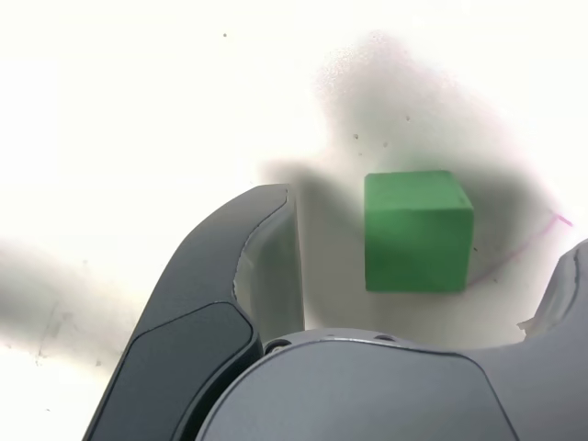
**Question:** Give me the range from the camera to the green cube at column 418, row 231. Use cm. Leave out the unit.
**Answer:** 13.8

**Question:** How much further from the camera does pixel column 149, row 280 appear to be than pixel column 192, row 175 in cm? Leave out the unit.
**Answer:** 4.1

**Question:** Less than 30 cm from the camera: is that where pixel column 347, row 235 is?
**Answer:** Yes.

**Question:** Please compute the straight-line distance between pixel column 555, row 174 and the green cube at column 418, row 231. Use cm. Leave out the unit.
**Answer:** 7.5

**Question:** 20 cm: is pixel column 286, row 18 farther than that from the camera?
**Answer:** No.

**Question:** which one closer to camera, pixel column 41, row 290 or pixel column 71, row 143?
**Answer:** pixel column 71, row 143

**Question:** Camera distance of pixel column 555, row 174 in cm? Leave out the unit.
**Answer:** 15.7

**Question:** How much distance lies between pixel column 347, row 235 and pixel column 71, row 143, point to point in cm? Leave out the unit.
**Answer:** 15.8

